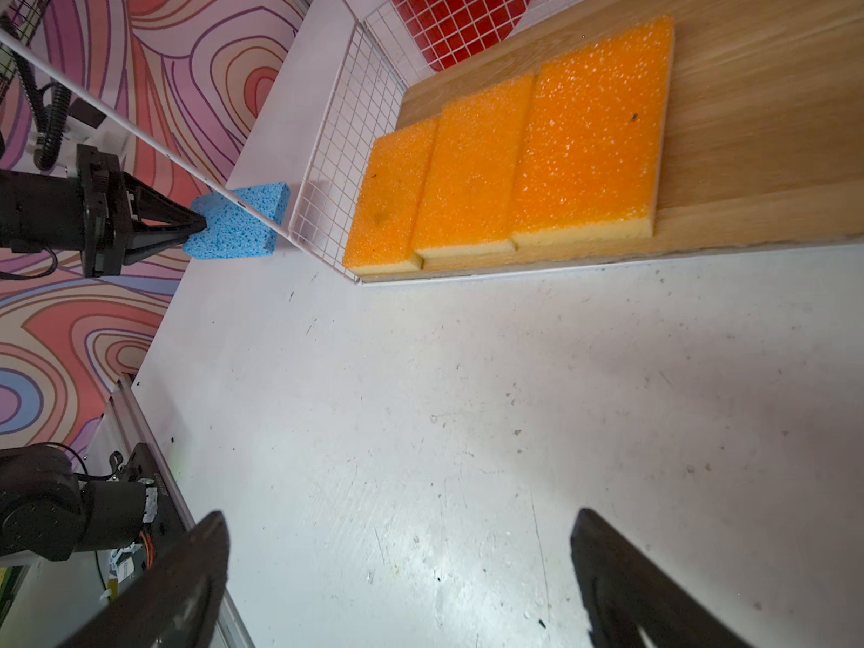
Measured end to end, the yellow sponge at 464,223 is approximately 11.6cm.
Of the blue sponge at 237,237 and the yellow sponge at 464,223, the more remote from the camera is the blue sponge.
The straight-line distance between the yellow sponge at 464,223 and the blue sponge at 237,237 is 23.8cm.
